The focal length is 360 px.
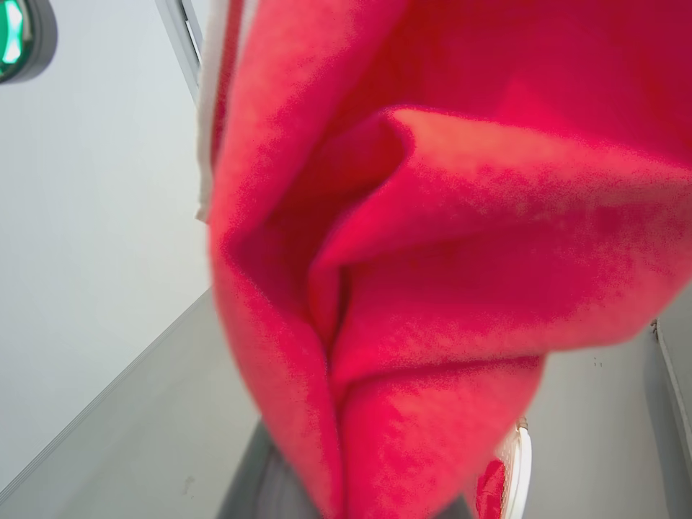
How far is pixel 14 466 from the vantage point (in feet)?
1.706

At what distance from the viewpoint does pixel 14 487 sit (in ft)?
1.817

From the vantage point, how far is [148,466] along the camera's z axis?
58.4cm

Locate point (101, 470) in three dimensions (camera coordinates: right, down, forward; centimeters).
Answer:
(-43.2, 37.5, 59.4)

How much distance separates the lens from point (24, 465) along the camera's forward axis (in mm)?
534

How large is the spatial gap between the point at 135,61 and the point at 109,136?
0.503 feet

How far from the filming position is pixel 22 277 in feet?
1.660

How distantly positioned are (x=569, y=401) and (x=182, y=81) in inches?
36.40

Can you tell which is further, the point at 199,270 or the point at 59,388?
the point at 199,270

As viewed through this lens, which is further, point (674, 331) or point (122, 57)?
point (122, 57)

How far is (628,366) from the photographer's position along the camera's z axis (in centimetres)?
58.4

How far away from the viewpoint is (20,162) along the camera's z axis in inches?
19.15

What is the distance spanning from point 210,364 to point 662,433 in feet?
2.574

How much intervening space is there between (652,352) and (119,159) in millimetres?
986

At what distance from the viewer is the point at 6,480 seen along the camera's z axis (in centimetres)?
51.2

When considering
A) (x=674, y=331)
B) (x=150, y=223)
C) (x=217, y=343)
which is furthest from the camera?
(x=217, y=343)

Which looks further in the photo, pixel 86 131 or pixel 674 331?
pixel 86 131

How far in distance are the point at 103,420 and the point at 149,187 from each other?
47.7 centimetres

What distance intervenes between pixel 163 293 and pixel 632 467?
84.0 centimetres

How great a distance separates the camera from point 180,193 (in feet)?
2.450

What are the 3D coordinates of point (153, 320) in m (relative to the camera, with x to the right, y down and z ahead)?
(-0.402, 0.128, 0.721)

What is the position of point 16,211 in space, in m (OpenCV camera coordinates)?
(-0.489, -0.071, 0.490)

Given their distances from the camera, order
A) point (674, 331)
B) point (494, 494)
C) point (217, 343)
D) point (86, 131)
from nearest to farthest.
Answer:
point (494, 494)
point (674, 331)
point (86, 131)
point (217, 343)
